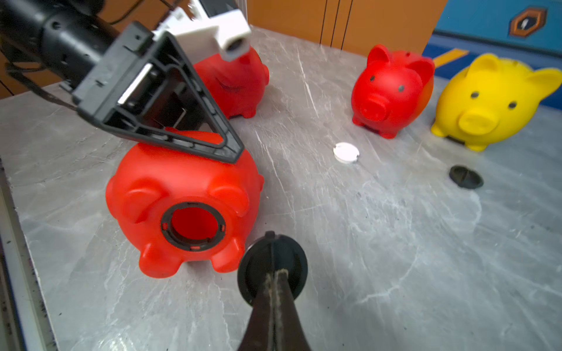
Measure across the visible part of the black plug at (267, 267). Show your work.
True size ≈ 3.6 cm
Opposite edges: (237, 272), (307, 261)
Apparent size = √((307 - 237)² + (272 - 261)²) = 71 px
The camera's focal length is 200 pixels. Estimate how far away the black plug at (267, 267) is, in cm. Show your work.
Distance from the camera = focal length · true size / apparent size = 200 · 3.6 / 71 = 10.1 cm
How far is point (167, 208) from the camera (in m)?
0.129
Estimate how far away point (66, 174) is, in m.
0.260
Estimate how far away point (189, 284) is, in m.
0.178
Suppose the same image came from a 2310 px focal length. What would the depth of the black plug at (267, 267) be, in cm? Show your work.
Distance from the camera = focal length · true size / apparent size = 2310 · 3.6 / 71 = 117.1 cm
